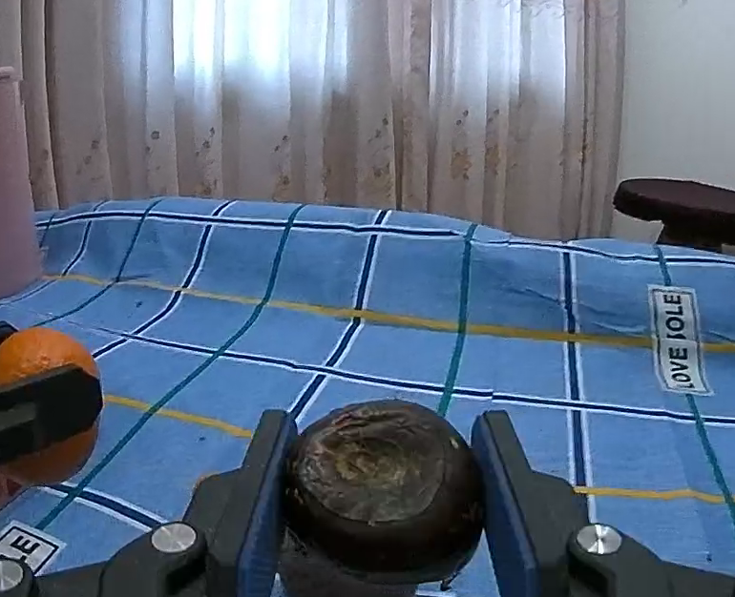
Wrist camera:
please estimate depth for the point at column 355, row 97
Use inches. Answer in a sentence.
Measured from the camera, the point at column 355, row 97 is 57.4 inches away.
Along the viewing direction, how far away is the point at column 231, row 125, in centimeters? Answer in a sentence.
The distance between the lens and the point at column 231, row 125 is 131.5 centimeters.
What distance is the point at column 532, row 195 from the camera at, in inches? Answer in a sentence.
The point at column 532, row 195 lies at roughly 82.1 inches from the camera.
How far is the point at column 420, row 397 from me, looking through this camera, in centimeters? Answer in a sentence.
The range from the camera to the point at column 420, row 397 is 33.6 centimeters.
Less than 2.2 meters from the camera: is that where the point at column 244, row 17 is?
Yes.
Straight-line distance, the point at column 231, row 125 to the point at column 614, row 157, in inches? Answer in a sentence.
The distance separating the point at column 231, row 125 and the point at column 614, row 157 is roughly 68.0 inches.
